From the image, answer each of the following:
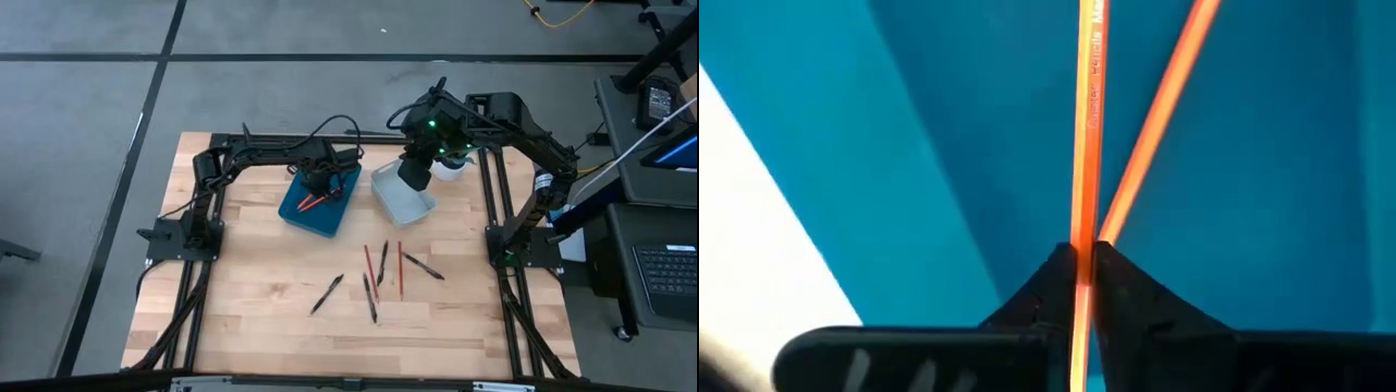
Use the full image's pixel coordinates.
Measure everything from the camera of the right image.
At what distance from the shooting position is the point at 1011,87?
14.7 cm

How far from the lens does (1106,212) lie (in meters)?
0.159

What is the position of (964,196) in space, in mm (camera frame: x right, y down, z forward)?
(-41, -1, 169)

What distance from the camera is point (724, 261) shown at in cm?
21.5

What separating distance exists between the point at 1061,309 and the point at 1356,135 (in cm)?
13.7

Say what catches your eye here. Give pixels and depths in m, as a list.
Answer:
- orange-red pencil (1088,119): 0.094 m

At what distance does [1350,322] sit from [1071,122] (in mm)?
156

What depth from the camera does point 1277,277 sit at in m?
0.157

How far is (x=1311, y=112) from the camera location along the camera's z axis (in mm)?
131

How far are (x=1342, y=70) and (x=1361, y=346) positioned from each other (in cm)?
13.1

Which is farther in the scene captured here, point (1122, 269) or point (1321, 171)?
point (1321, 171)

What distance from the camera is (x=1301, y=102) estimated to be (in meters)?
0.131

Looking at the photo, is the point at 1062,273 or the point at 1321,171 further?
the point at 1321,171

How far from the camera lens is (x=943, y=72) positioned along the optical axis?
0.490 ft

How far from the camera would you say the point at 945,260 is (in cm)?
16.1

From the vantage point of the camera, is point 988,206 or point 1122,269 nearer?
point 1122,269

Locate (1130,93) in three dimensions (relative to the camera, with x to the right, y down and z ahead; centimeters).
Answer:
(3.2, -4.2, 14.0)

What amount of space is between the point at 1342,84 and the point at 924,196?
169 millimetres
